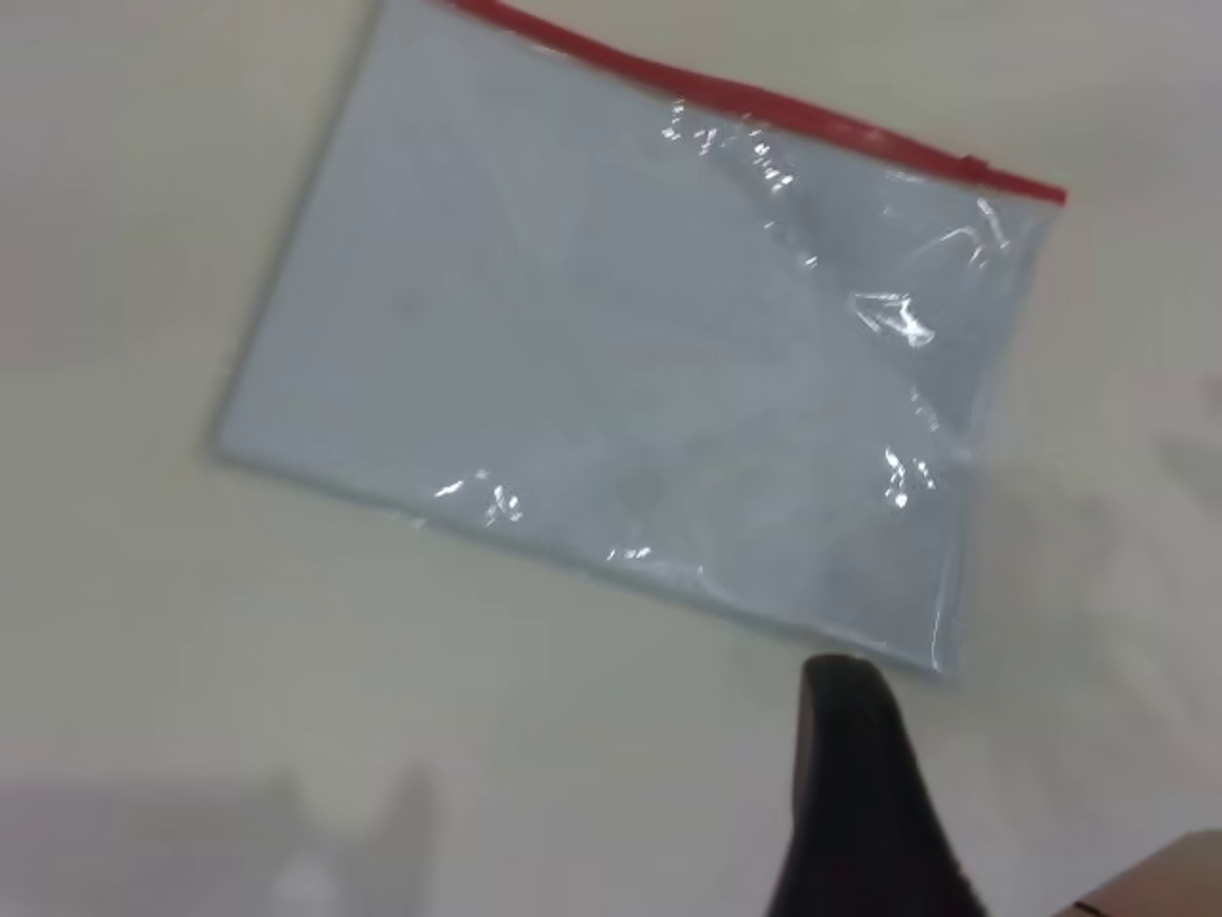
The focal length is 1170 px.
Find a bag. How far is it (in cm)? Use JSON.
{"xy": [631, 363], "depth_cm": 49.5}
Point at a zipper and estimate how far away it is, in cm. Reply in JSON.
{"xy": [766, 106], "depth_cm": 53.8}
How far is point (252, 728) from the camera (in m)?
0.412
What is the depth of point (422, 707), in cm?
43.2
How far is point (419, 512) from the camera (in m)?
0.451
